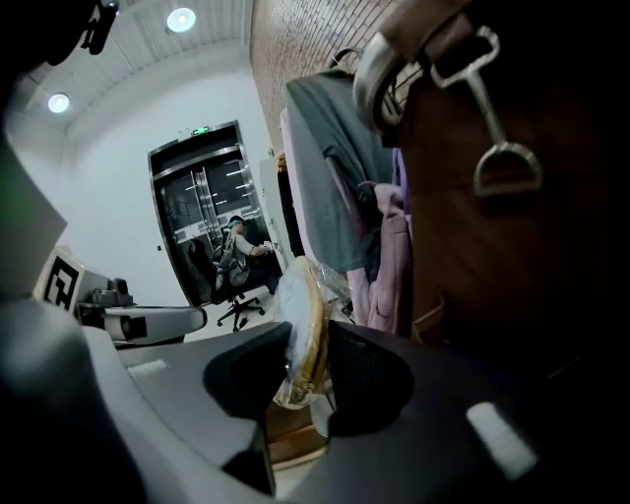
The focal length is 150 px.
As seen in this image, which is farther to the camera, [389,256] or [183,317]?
[389,256]

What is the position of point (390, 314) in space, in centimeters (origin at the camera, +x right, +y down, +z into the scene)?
(18.7, 15.7, 31.5)

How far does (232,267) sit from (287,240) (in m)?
0.783

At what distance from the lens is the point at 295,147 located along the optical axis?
1.006 ft

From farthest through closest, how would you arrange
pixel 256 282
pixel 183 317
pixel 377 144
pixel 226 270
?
pixel 256 282
pixel 226 270
pixel 377 144
pixel 183 317

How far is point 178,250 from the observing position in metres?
2.395

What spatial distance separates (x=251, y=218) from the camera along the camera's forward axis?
285.5 centimetres

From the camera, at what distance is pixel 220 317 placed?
6.725ft

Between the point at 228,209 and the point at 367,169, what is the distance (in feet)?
9.821

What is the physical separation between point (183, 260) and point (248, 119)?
3.195 metres

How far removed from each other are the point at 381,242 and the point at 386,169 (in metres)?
0.215

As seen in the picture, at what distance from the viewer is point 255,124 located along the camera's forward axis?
2.457m

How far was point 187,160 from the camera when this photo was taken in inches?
85.92

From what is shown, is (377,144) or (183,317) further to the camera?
(377,144)

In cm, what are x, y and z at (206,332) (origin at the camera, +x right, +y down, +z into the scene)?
(-155.3, 122.7, 175.0)

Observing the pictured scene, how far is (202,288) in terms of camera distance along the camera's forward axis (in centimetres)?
263.8

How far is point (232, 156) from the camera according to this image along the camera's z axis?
99.96 inches
